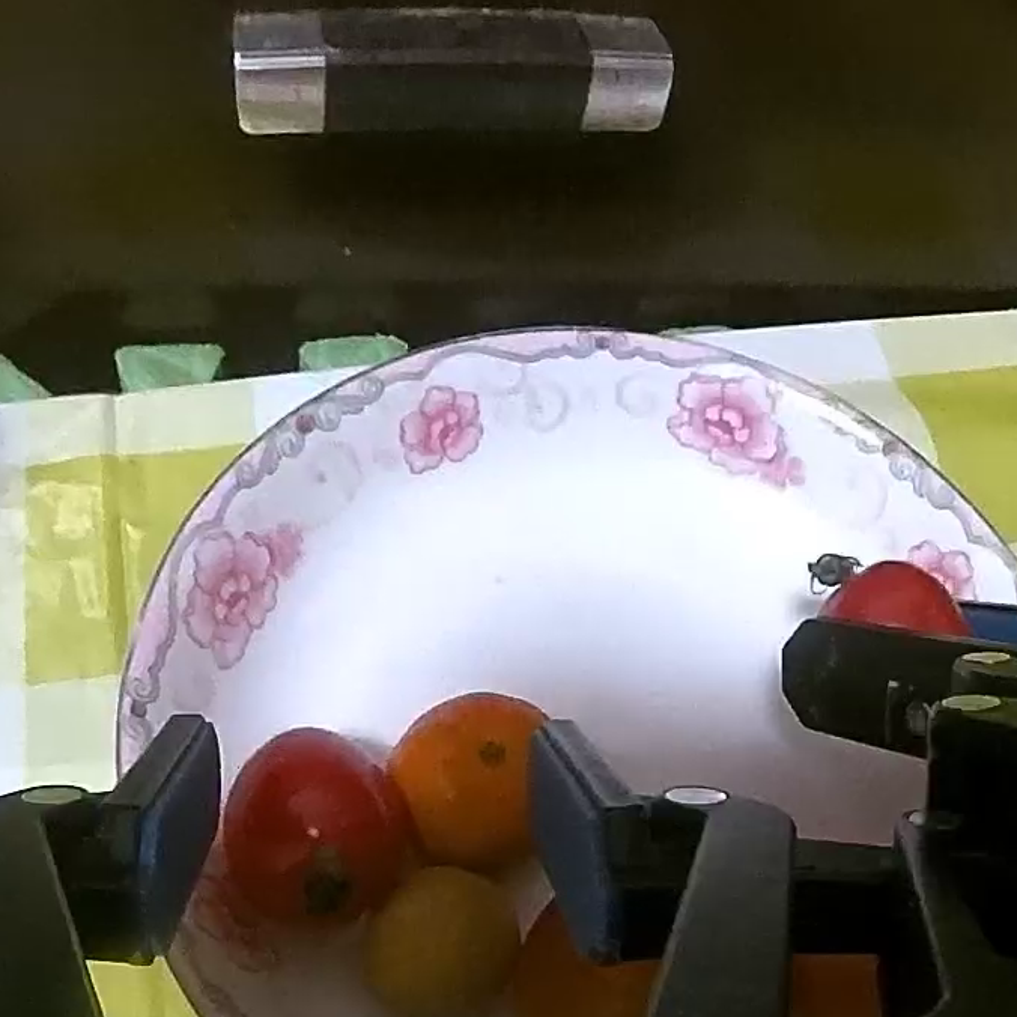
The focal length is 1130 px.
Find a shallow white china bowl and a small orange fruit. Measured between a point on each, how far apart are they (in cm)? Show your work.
Shallow white china bowl: at (385, 551), depth ≈ 23.4 cm
Small orange fruit: at (476, 772), depth ≈ 18.5 cm
Difference across the image ≈ 3.8 cm
Depth difference = 23.4 - 18.5 = 4.9 cm
Distance = sqrt(difference across the image^2 + depth difference^2) = sqrt(3.8^2 + 4.9^2) = 6.2 cm
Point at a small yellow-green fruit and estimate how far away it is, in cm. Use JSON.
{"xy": [440, 939], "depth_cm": 16.9}
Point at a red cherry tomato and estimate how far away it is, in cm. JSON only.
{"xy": [309, 825], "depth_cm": 17.1}
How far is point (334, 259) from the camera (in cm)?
27.0
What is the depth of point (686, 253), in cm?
27.9
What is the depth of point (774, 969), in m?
0.07
